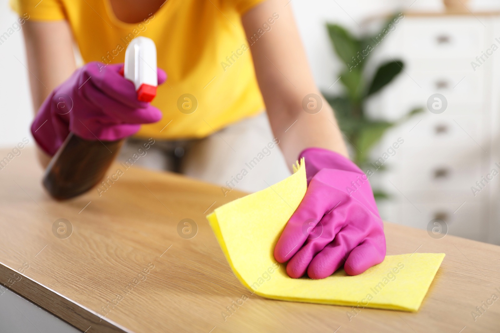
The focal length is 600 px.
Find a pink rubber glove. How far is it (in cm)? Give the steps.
Position in the image: (93, 108)
Edges: (32, 124), (164, 81)
Apparent size = √((164 − 32)² + (124 − 81)²) = 139 px
Physical size ≈ 19.0 cm
Depth = focal length × physical size ÷ apparent size = 600 × 19.0 ÷ 139 = 82.0 cm
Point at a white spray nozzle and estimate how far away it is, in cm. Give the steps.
Position in the image: (142, 67)
Edges: (138, 37), (146, 101)
Apparent size = √((146 − 138)² + (101 − 37)²) = 64 px
Physical size ≈ 7.7 cm
Depth = focal length × physical size ÷ apparent size = 600 × 7.7 ÷ 64 = 72.2 cm
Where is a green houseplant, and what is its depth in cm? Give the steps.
Position in the image: (362, 89)
Edges: (361, 37), (376, 197)
Apparent size = √((376 − 361)² + (197 − 37)²) = 161 px
Physical size ≈ 60.2 cm
Depth = focal length × physical size ÷ apparent size = 600 × 60.2 ÷ 161 = 224.3 cm
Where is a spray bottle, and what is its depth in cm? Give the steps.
Position in the image: (98, 153)
Edges: (56, 198), (155, 47)
Apparent size = √((155 − 56)² + (198 − 47)²) = 181 px
Physical size ≈ 26.5 cm
Depth = focal length × physical size ÷ apparent size = 600 × 26.5 ÷ 181 = 87.8 cm
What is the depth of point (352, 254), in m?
0.663
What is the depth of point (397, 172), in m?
2.305
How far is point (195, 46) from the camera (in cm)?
104.7
